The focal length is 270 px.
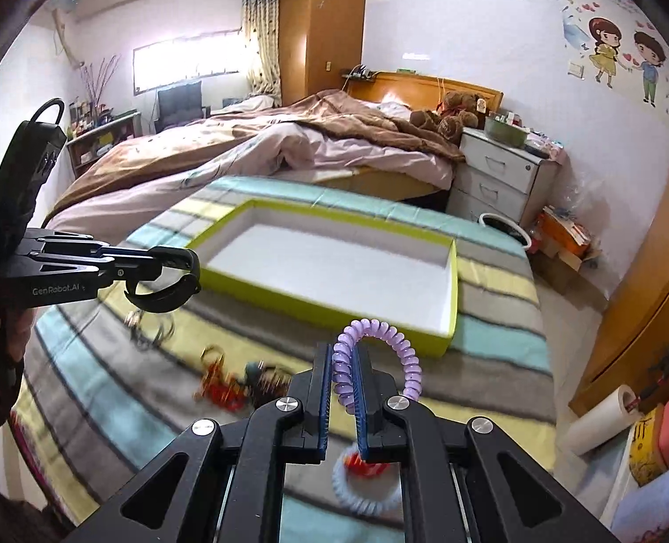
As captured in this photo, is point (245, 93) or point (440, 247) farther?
point (245, 93)

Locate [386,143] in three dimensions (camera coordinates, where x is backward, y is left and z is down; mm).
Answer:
(-1024, -211, -535)

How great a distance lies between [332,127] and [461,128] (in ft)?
1.951

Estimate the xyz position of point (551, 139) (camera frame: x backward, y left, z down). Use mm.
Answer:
(-978, -1157, -734)

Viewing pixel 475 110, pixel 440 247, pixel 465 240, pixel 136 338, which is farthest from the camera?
pixel 475 110

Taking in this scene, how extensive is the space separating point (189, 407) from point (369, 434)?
167 mm

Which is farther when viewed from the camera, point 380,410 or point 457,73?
point 457,73

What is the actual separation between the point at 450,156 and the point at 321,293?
3.600 feet

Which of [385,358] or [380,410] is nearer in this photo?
[380,410]

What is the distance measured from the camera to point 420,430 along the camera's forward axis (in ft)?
0.207

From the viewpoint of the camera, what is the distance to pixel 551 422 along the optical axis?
152mm

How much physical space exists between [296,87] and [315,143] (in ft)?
5.834

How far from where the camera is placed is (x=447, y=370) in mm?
201

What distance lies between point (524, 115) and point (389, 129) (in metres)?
0.832

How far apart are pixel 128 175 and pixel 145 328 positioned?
724mm

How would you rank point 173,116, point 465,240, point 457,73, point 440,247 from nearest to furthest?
1. point 440,247
2. point 465,240
3. point 457,73
4. point 173,116

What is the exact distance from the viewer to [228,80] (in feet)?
7.112

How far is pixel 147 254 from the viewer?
0.184 m

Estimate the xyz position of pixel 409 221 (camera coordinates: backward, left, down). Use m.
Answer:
(-0.389, -0.111, -0.076)

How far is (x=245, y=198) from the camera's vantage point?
43.9 cm

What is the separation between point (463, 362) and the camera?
0.679 ft

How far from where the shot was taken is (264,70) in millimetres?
2177

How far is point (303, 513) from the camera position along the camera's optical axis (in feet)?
0.381
